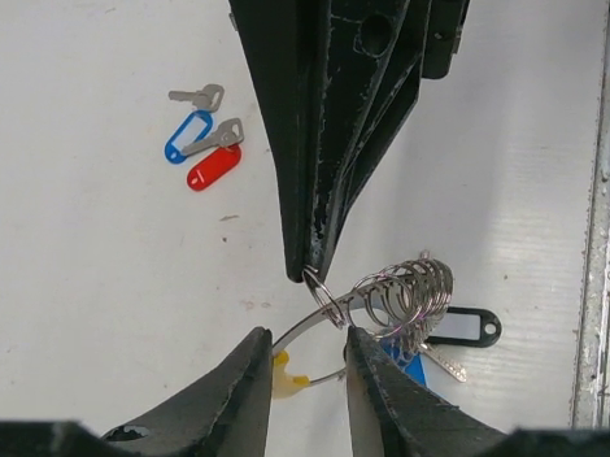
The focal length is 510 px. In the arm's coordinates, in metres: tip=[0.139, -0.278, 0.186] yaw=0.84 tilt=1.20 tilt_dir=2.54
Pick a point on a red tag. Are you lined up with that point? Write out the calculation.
Red tag: pixel (222, 160)
Spot straight below the gripper: (407, 386)
Offset right in the image ~ -0.129 m
Offset up in the image ~ 0.169 m
Image right, in the arm's axes = (cos(yaw), sin(yaw)) = (cos(0.84), sin(0.84)) = (0.667, 0.745)
Image up, in the arm's axes = (-sin(yaw), cos(yaw)) = (-0.745, 0.667)
Move = offset right * image right + offset up * image up = -0.129 * (0.667, 0.745) + 0.169 * (-0.745, 0.667) = (-0.212, 0.017) m
Goal = tip + move = (0.139, -0.278) + (-0.212, 0.017) = (-0.073, -0.261) m
Distance to move = sqrt((-0.212)**2 + 0.017**2) = 0.213 m
Lined up (within 0.02 m)? 0.213 >= 0.02, so no
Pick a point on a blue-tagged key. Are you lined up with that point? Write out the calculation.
Blue-tagged key: pixel (187, 134)
Spot straight below the gripper: (407, 386)
Offset right in the image ~ -0.161 m
Offset up in the image ~ 0.197 m
Image right, in the arm's axes = (cos(yaw), sin(yaw)) = (cos(0.84), sin(0.84)) = (0.667, 0.745)
Image up, in the arm's axes = (-sin(yaw), cos(yaw)) = (-0.745, 0.667)
Move = offset right * image right + offset up * image up = -0.161 * (0.667, 0.745) + 0.197 * (-0.745, 0.667) = (-0.254, 0.011) m
Goal = tip + move = (0.139, -0.278) + (-0.254, 0.011) = (-0.115, -0.267) m
Distance to move = sqrt((-0.254)**2 + 0.011**2) = 0.254 m
Lined up (within 0.02 m)? 0.254 >= 0.02, so no
